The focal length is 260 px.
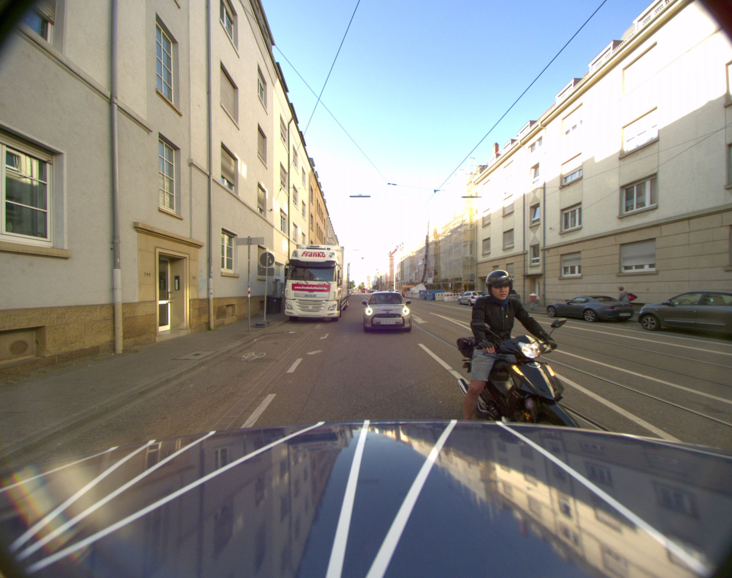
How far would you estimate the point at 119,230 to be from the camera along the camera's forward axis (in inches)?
226

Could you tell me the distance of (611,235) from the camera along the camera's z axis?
14744 millimetres

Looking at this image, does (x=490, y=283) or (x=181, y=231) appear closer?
(x=181, y=231)

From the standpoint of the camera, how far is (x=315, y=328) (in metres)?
11.0

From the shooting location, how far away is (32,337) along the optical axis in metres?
4.18

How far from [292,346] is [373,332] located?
303 cm

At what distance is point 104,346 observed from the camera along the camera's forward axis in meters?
5.36

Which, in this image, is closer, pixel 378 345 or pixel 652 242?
pixel 378 345

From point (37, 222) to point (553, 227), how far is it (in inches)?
979

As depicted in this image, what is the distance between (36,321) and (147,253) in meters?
2.68

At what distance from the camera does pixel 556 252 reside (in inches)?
745

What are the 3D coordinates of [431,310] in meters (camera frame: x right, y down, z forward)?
(4.93, 1.40, 19.93)

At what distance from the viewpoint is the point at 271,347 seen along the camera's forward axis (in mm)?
7363

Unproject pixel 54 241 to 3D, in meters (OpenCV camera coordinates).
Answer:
(-5.51, -0.88, 4.52)

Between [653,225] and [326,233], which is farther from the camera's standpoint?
[326,233]

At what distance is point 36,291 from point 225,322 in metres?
6.20

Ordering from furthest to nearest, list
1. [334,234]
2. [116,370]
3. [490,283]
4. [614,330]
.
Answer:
1. [334,234]
2. [490,283]
3. [614,330]
4. [116,370]

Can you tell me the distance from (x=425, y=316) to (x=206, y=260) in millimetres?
11403

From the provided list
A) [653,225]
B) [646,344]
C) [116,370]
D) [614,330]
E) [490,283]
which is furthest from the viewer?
[490,283]

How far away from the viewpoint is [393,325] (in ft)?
28.2

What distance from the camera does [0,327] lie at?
378 cm

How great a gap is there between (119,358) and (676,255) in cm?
2086

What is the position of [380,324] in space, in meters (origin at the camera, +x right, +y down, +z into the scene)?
(0.45, 1.08, 8.60)
